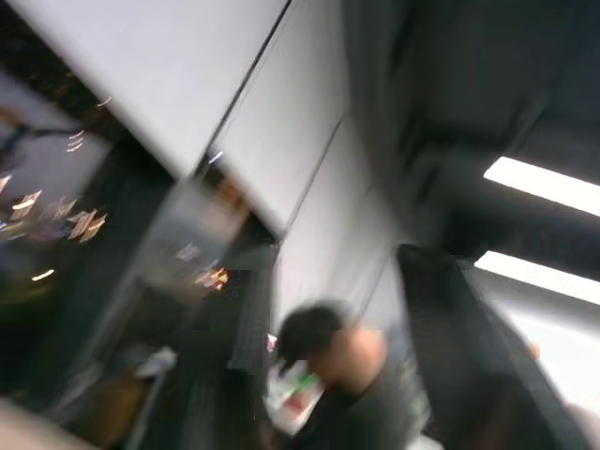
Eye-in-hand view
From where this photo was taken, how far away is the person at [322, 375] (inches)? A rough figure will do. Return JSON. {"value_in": 37}
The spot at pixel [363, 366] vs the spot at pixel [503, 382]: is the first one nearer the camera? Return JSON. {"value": false}
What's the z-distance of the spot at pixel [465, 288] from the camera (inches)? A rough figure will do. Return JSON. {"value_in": 3}
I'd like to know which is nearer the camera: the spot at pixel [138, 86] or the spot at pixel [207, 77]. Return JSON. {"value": "spot at pixel [138, 86]"}
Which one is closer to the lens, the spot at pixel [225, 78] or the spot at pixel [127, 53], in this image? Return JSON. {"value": "spot at pixel [127, 53]"}
